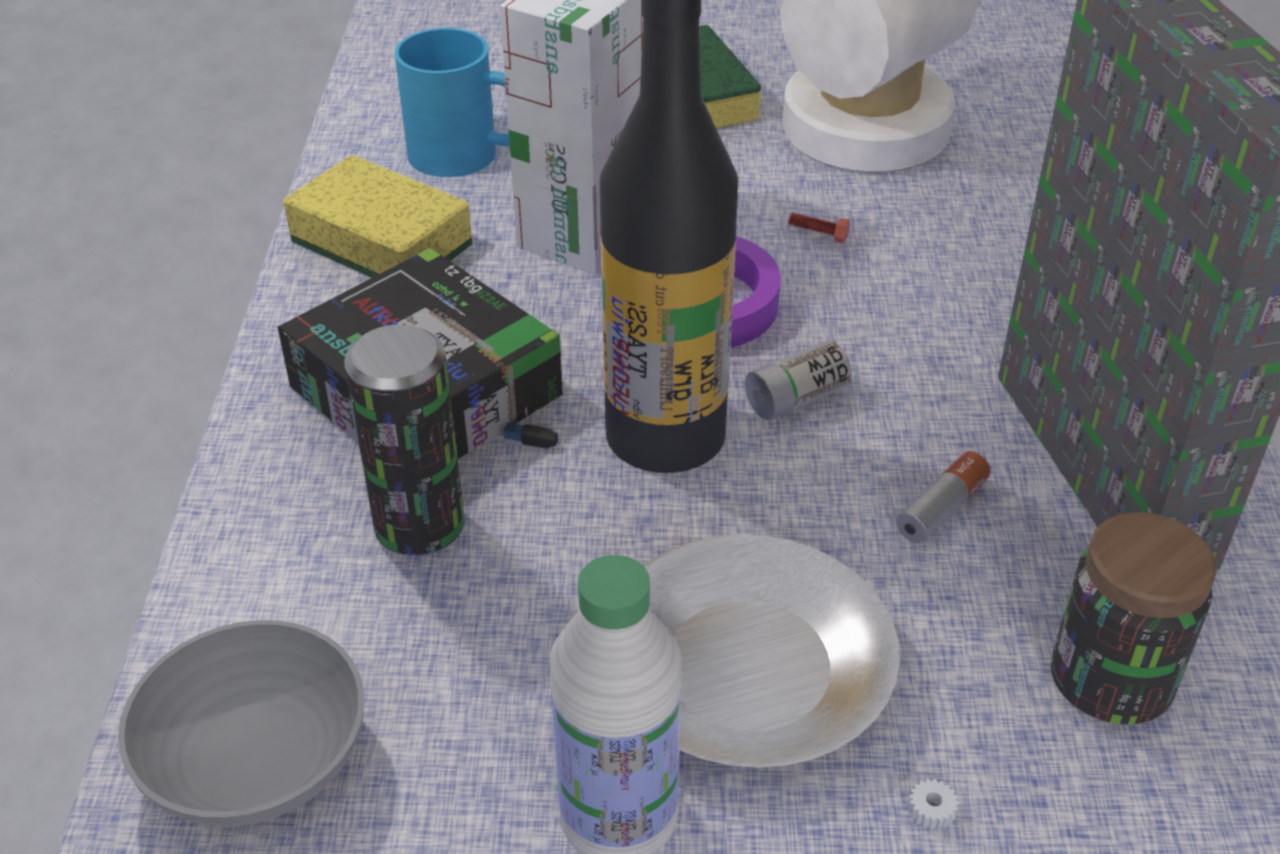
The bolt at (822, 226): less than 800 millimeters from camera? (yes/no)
No.
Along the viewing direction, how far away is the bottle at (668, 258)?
799 millimeters.
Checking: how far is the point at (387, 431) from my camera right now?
787 millimeters.
